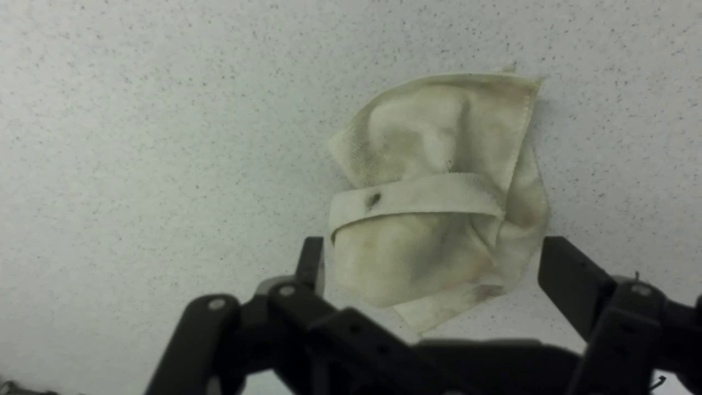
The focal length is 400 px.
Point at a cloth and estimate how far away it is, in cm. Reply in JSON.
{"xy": [437, 226], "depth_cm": 26.8}
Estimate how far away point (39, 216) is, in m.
0.338
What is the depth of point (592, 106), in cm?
27.4
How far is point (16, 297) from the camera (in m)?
0.380
